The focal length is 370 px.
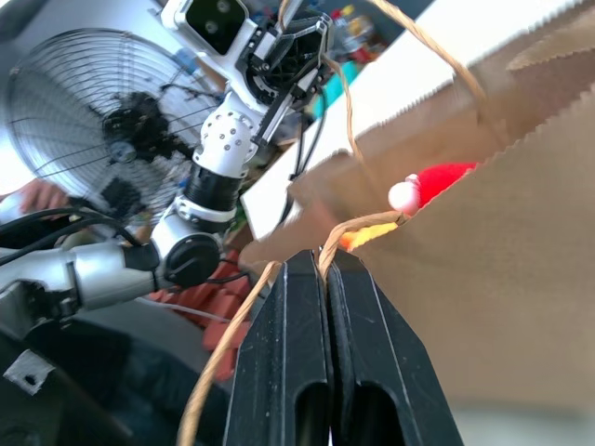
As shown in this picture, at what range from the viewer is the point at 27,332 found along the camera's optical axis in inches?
11.57

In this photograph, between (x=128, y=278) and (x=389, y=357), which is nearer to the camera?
(x=389, y=357)

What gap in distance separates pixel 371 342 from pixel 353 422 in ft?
0.044

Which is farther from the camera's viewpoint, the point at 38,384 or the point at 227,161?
the point at 227,161

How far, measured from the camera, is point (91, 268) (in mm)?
332

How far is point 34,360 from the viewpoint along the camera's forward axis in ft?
0.826

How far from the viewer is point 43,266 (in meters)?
0.315

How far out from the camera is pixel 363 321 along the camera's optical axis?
66 mm

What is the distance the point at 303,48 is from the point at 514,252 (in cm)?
20.3

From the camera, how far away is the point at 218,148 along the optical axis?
33.1 centimetres

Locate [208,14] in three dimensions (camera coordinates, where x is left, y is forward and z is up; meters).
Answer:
(0.055, 0.242, 0.137)

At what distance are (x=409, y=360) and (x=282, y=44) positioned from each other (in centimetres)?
24.1

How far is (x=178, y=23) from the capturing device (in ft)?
0.778

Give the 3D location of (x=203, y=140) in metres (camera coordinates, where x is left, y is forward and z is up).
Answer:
(0.083, 0.343, 0.075)

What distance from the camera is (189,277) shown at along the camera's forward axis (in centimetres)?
36.8

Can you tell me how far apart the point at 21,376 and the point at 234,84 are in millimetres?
246

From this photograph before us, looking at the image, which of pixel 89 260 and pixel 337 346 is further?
pixel 89 260
